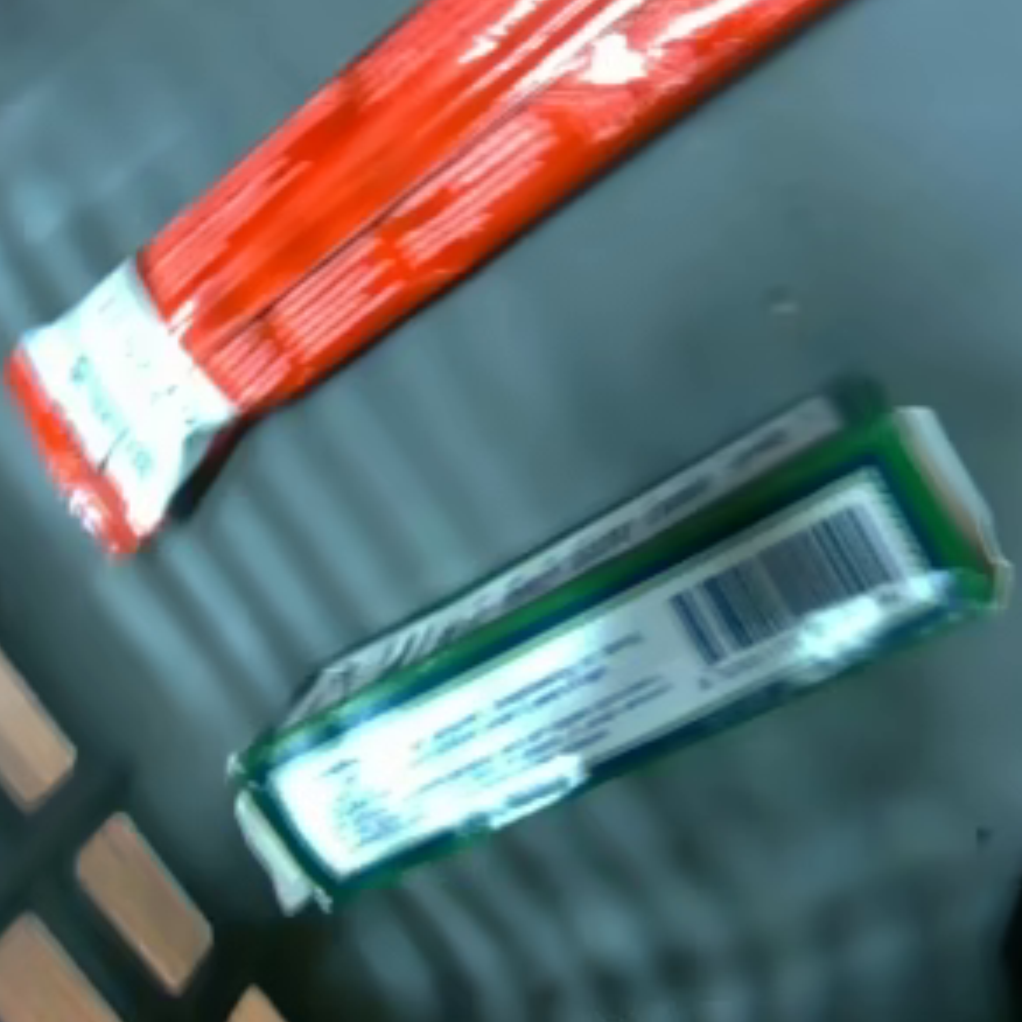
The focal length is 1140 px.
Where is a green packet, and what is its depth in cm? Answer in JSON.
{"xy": [803, 551], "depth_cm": 12.3}
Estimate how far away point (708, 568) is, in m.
0.127
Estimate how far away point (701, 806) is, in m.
0.174
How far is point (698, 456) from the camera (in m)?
0.159
